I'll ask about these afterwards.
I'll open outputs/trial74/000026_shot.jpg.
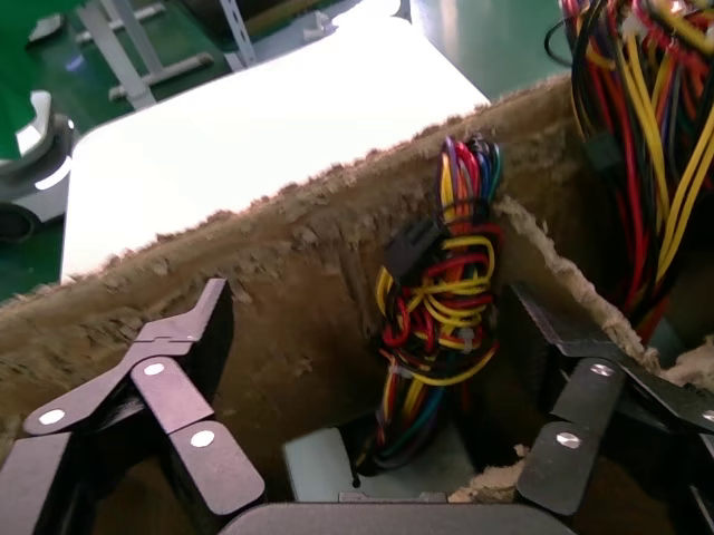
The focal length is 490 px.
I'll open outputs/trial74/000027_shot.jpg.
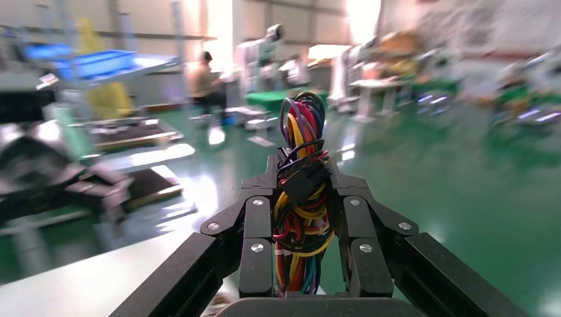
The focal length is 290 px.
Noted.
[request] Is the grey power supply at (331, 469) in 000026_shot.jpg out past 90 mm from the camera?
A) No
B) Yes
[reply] B) Yes
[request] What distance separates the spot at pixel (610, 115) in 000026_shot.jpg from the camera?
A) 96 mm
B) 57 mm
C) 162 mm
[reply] C) 162 mm
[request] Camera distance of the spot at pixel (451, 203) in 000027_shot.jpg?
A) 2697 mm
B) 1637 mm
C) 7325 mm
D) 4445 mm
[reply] A) 2697 mm
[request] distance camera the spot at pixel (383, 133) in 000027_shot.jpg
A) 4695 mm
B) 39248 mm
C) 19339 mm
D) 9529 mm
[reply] A) 4695 mm
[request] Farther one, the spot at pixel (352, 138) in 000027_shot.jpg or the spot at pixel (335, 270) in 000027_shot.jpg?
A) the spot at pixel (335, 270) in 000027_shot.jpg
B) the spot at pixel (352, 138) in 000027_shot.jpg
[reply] B) the spot at pixel (352, 138) in 000027_shot.jpg
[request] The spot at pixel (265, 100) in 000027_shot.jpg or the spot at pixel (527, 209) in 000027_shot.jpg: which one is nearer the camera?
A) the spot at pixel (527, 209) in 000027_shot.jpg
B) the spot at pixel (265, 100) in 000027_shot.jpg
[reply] A) the spot at pixel (527, 209) in 000027_shot.jpg
